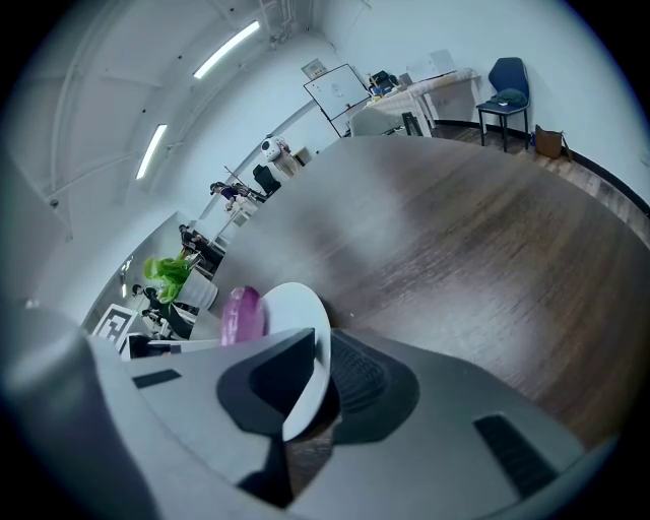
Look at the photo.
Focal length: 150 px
Q1. Are the camera and the point at 406,209 separated by more than 6.6cm? Reply YES or NO.
A1. YES

Q2. Are the camera and the point at 441,287 separated by more than 20cm? Reply YES or NO.
A2. NO

Q3. Are the camera and the point at 414,313 separated by more than 5cm? Reply YES or NO.
A3. YES

Q4. Are the camera and the point at 303,172 separated by more than 30cm? Reply YES or NO.
A4. YES

Q5. Are the camera and the point at 297,269 separated by more than 40cm? Reply YES or NO.
A5. NO

Q6. Are the camera and the point at 381,321 separated by more than 20cm? Reply YES or NO.
A6. NO

